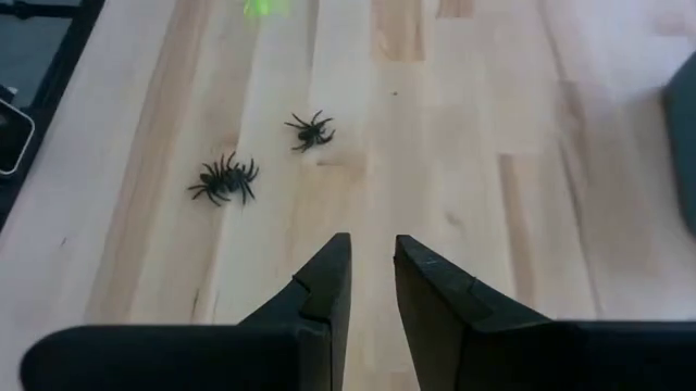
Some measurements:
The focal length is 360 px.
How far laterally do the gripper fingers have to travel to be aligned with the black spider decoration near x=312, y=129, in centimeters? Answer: 3.4cm to the left
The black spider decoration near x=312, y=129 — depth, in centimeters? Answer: roughly 24.7cm
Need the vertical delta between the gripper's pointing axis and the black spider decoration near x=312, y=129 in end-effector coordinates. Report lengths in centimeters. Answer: 1.2cm up
